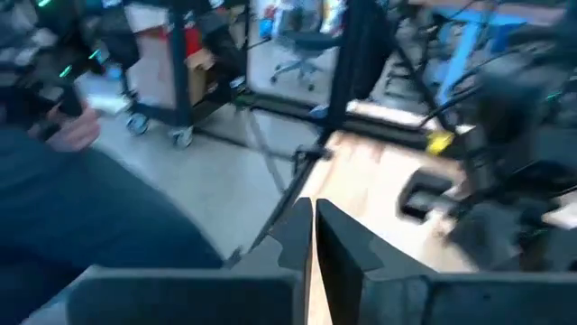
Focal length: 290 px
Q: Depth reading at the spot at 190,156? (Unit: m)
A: 1.72
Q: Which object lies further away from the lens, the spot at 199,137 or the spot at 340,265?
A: spot at 199,137
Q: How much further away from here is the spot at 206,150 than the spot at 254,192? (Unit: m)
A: 0.29
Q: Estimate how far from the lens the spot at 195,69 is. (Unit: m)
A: 1.61
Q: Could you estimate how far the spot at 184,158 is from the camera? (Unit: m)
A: 1.70
